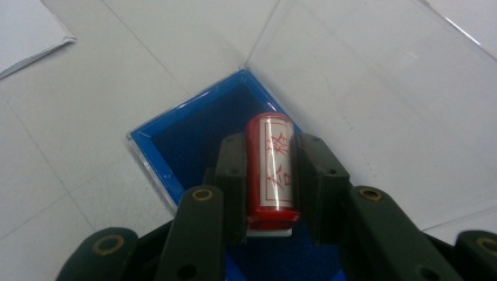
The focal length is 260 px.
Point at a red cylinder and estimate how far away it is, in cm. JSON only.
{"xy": [273, 214], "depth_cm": 8.3}
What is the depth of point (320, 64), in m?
0.195
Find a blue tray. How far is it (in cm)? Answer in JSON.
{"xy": [176, 142], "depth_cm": 14.5}
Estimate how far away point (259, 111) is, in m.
0.158
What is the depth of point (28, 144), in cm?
15.1
